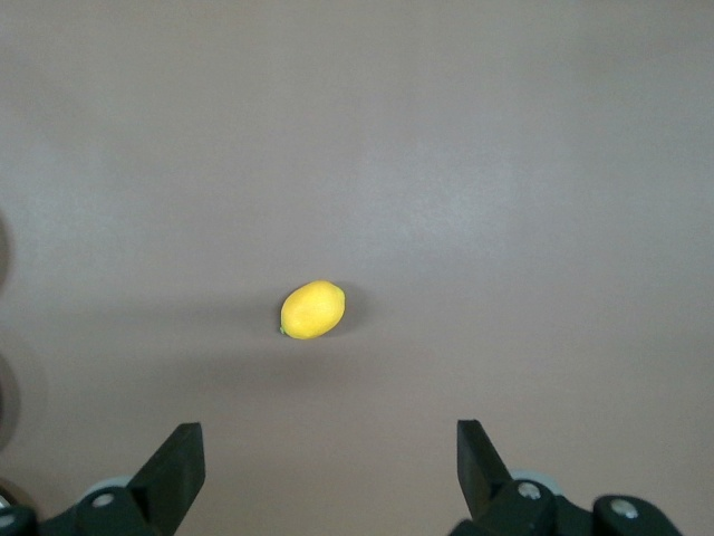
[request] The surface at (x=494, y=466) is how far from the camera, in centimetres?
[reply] About 11.7 centimetres.
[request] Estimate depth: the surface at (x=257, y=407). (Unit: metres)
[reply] About 0.574 metres.
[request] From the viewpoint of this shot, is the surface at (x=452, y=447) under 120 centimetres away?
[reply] Yep.
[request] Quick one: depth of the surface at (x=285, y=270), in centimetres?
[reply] About 56.5 centimetres.
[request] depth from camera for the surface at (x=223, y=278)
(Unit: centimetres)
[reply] About 56.6 centimetres.
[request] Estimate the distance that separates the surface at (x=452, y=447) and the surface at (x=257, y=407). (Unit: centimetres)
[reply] About 26.6 centimetres.
